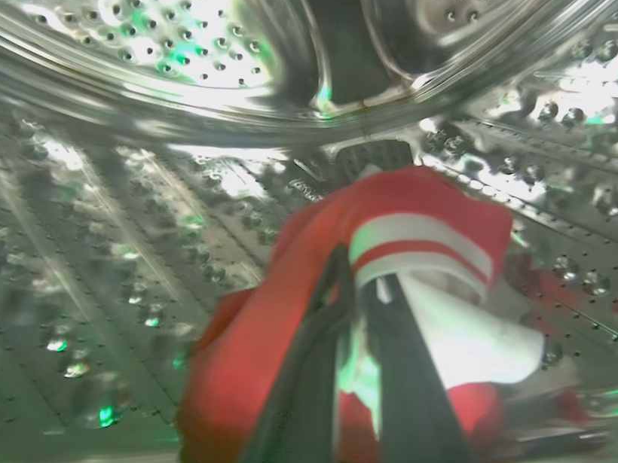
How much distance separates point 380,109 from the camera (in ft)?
1.065

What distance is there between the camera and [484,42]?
0.910 ft

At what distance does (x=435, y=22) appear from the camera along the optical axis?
0.888 feet

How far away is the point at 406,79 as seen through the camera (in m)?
0.314

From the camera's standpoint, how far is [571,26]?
243 millimetres

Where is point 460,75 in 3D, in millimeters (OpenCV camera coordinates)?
(129, -134, 303)

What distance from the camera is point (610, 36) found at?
0.739 ft

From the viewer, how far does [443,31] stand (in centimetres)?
27.6

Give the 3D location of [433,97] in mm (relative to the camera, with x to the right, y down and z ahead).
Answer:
(112, -122, 324)

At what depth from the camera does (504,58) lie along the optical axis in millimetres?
281

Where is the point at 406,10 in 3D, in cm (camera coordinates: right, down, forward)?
(7.1, -16.2, 26.3)

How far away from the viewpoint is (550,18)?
24.9 cm
